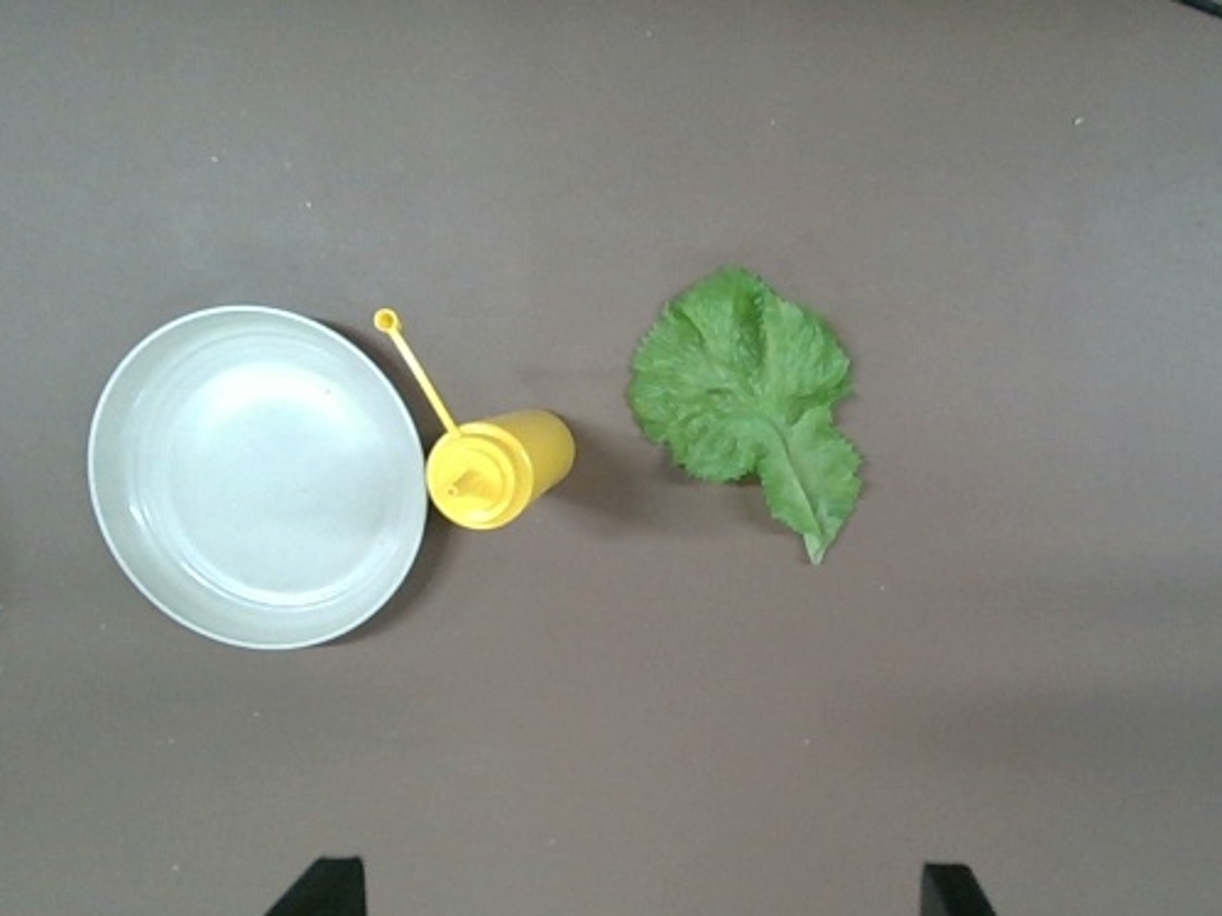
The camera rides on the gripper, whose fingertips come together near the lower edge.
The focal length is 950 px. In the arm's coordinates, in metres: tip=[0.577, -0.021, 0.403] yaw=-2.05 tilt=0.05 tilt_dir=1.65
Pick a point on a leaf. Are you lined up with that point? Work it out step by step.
Leaf: pixel (738, 371)
Going straight down, the gripper lands at: (718, 544)
Gap right in the image: about 0.013 m
Gap up in the image: about 0.100 m
Image right, in the arm's axes = (cos(yaw), sin(yaw)) = (cos(-2.05), sin(-2.05)) = (-0.461, -0.887)
Image up, in the arm's axes = (-sin(yaw), cos(yaw)) = (0.887, -0.461)
Move = gap right * image right + gap up * image up = 0.013 * (-0.461, -0.887) + 0.100 * (0.887, -0.461) = (0.083, -0.058) m
Goal = tip + move = (0.577, -0.021) + (0.083, -0.058) = (0.660, -0.079) m
Length of the move = sqrt(0.083^2 + (-0.058)^2) = 0.101 m
Lined up (within 0.02 m)? 0.101 >= 0.02, so no
